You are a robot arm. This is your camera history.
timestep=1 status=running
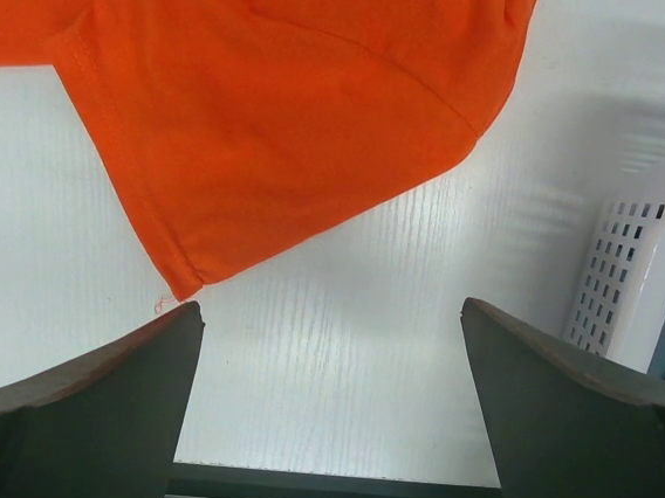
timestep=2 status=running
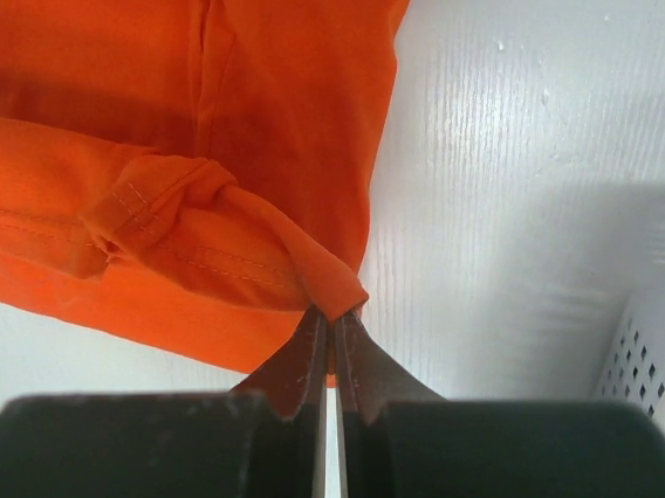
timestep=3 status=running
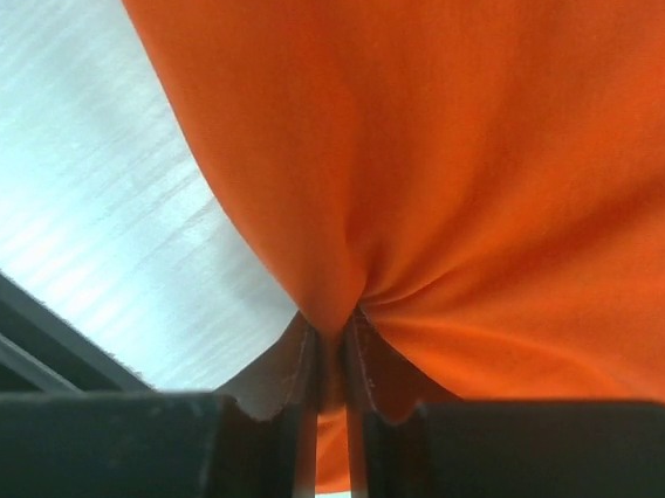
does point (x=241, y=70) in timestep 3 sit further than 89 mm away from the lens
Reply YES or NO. YES
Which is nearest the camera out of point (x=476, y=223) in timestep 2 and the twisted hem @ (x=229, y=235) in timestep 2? twisted hem @ (x=229, y=235) in timestep 2
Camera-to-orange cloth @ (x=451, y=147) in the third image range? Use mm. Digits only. 124
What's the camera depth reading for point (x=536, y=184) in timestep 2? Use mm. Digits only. 220
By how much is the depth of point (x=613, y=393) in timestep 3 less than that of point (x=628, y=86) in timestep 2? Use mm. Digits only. 29
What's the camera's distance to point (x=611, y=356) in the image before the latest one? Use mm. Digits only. 232
